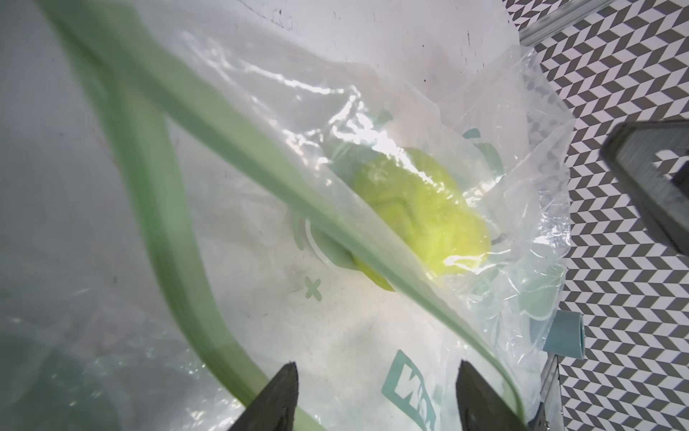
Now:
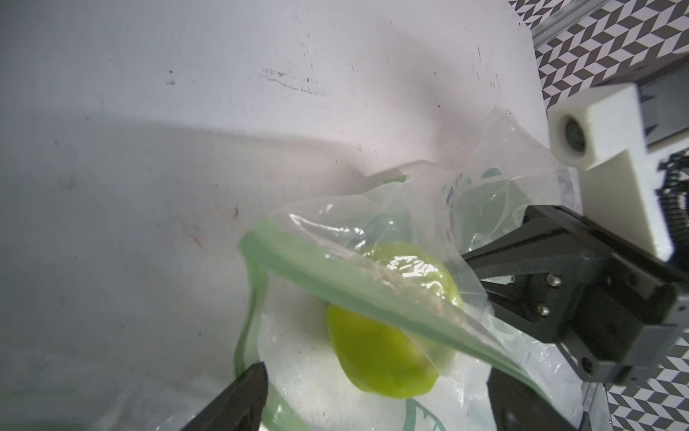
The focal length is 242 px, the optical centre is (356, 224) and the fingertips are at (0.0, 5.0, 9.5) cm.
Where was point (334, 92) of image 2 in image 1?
[311, 35]
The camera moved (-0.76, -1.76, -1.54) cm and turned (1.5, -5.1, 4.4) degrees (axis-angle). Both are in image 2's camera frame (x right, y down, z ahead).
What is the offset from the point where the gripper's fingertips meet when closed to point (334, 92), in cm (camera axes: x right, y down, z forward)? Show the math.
In image 1: (311, 35)
Lens distortion: small
Corrected for the turn = (311, 35) rotated by (-1.5, 5.1, -4.4) degrees = (320, 51)
Disparity in y = 51 − 92 = -41 px
Pixels from centre = 51 − 224 = -173 px
Depth = (focal length × move down − pixels from centre × move ahead) ÷ disparity = (242 × (-1.76) − (-173) × (-1.54)) ÷ (-41) = (-425.92 − 266.42) ÷ (-41) = -692.34 ÷ (-41) = 16.9 cm
Right of the camera ≈ -1.6 cm
Down from the camera ≈ -8.7 cm
From the fingertips = (right, down, depth) − fingertips = (-1.6, -8.7, 16.9) − (0.0, 5.0, 9.5) = (-1.6, -13.7, 7.4) cm
Between the fingers? no
